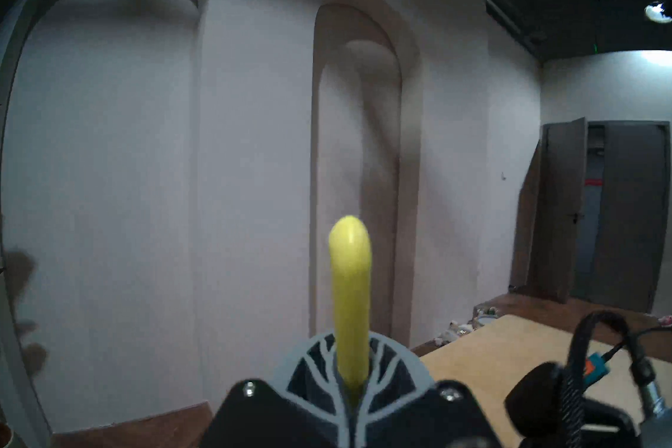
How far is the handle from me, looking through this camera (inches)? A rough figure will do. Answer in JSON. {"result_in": 3}
